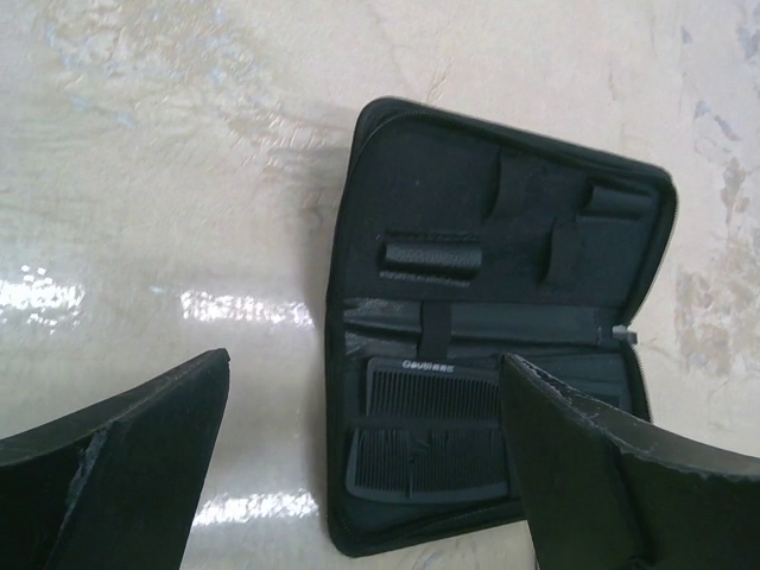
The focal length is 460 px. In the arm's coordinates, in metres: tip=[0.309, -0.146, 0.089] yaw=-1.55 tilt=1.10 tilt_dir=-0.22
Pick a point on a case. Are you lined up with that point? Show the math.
Case: pixel (492, 240)
Going straight down, the gripper lands at: (297, 370)
Gap right in the picture ≈ 0.093 m
Gap up in the picture ≈ 0.068 m
Picture right, in the arm's axes = (cos(yaw), sin(yaw)) = (cos(-1.55), sin(-1.55)) = (0.021, -1.000)
Picture up, in the arm's axes = (-sin(yaw), cos(yaw)) = (1.000, 0.021)
Move = gap right × picture right + gap up × picture up = 0.093 × (0.021, -1.000) + 0.068 × (1.000, 0.021) = (0.070, -0.092) m
Goal = tip + move = (0.309, -0.146) + (0.070, -0.092) = (0.379, -0.238) m
Length of the move = √(0.070² + (-0.092)²) = 0.116 m
Lined up (within 0.02 m)? 0.116 ≥ 0.02, so no
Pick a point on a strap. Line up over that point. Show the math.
Strap: pixel (436, 311)
Going straight down, the gripper lands at: (297, 370)
Gap right in the picture ≈ 0.070 m
Gap up in the picture ≈ 0.032 m
Picture right, in the arm's axes = (cos(yaw), sin(yaw)) = (cos(-1.55), sin(-1.55)) = (0.021, -1.000)
Picture up, in the arm's axes = (-sin(yaw), cos(yaw)) = (1.000, 0.021)
Move = gap right × picture right + gap up × picture up = 0.070 × (0.021, -1.000) + 0.032 × (1.000, 0.021) = (0.033, -0.069) m
Goal = tip + move = (0.309, -0.146) + (0.033, -0.069) = (0.342, -0.215) m
Length of the move = √(0.033² + (-0.069)²) = 0.076 m
Lined up before moving (within 0.02 m)? 0.076 ≥ 0.02, so no
